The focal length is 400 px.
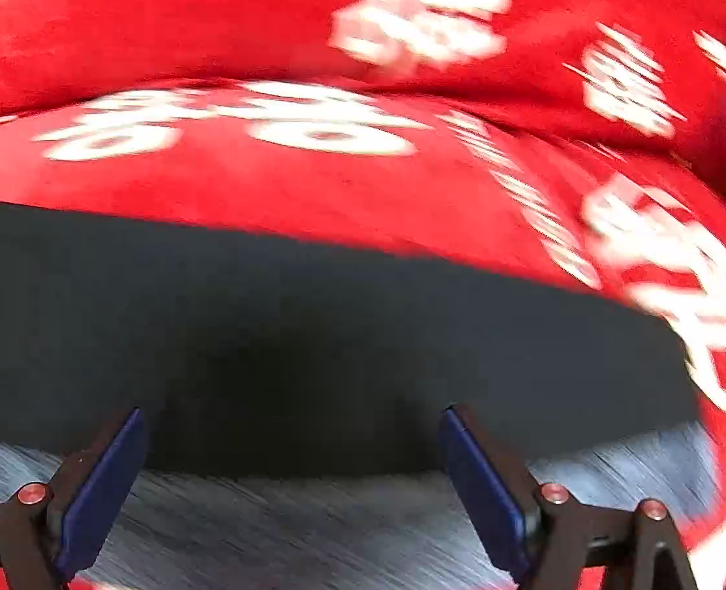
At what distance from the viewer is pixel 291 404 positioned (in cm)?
15.1

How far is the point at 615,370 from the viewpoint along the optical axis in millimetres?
195

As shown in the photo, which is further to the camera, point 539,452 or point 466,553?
point 539,452

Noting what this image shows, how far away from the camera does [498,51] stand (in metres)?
0.393

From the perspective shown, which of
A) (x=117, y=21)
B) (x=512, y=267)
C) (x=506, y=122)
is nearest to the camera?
(x=512, y=267)

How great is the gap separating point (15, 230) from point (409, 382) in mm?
231

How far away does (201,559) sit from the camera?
11.5cm

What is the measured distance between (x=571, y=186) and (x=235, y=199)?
342 millimetres

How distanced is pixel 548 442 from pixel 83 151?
0.387 m

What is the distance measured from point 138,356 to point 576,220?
361 millimetres

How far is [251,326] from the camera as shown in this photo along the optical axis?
0.167 m

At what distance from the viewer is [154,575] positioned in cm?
10.8

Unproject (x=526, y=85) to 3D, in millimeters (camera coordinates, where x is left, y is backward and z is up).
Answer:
(-207, -412, 248)

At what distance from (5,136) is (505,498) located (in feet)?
1.774

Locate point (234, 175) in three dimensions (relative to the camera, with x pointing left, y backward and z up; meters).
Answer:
(0.085, -0.255, 0.081)

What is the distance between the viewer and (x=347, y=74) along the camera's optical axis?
408 mm

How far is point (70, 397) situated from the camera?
130 millimetres

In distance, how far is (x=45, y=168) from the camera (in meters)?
0.246

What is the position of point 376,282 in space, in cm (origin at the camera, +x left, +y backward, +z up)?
(-0.7, -19.2, 0.6)

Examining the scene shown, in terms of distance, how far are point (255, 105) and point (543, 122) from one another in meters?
0.345

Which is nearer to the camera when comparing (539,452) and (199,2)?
(539,452)

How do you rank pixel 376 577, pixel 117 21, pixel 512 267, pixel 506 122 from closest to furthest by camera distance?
pixel 376 577 < pixel 512 267 < pixel 117 21 < pixel 506 122

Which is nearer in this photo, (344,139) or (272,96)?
(344,139)
